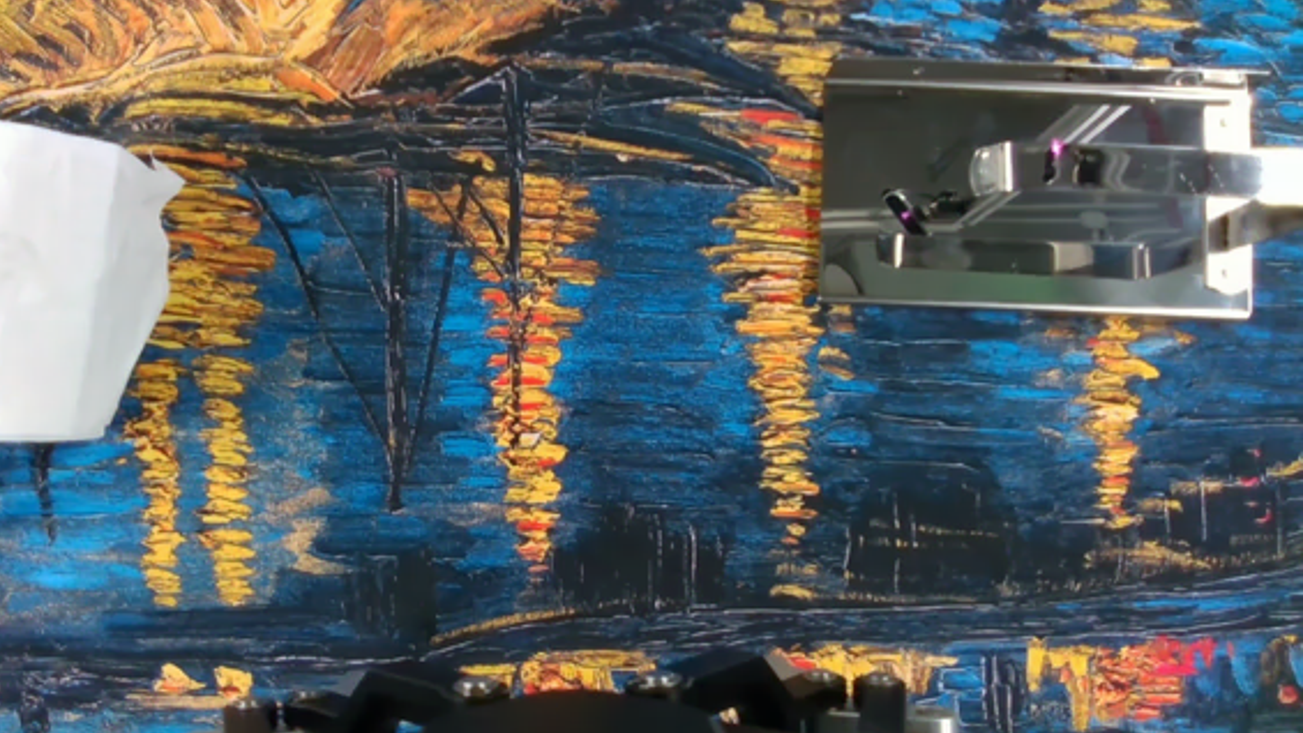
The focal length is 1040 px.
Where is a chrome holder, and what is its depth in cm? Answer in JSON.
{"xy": [1043, 187], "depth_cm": 37.3}
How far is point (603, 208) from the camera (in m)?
0.446
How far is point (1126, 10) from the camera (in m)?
0.447
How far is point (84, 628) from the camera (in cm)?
44.5
